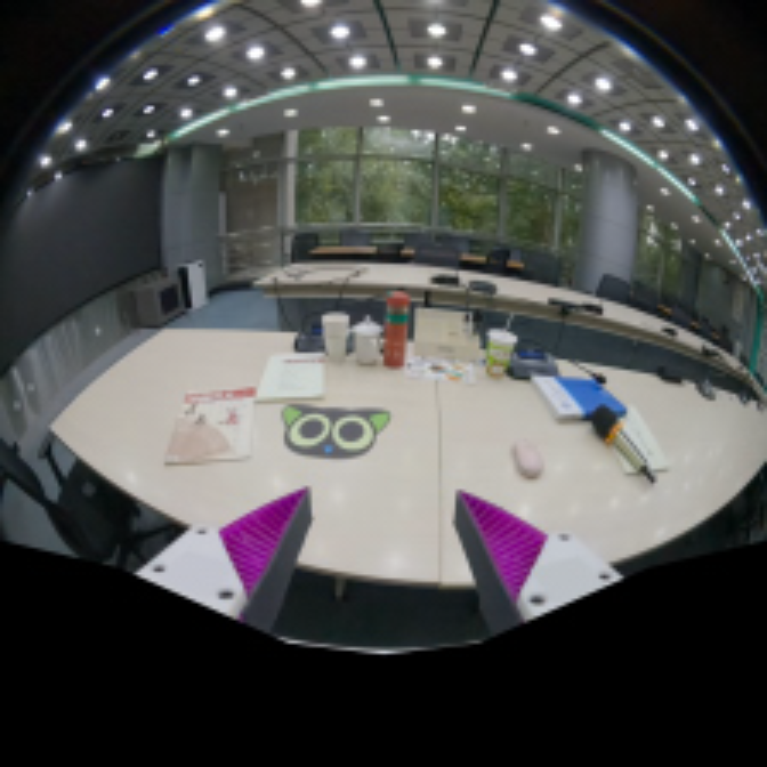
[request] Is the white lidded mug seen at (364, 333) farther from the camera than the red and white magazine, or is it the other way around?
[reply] The white lidded mug.
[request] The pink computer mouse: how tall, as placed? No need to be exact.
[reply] 3 cm.
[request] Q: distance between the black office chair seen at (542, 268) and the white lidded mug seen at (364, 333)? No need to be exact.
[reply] 302 cm.
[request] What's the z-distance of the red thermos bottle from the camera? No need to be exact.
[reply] 84 cm.
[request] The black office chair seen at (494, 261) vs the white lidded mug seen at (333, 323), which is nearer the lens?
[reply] The white lidded mug.
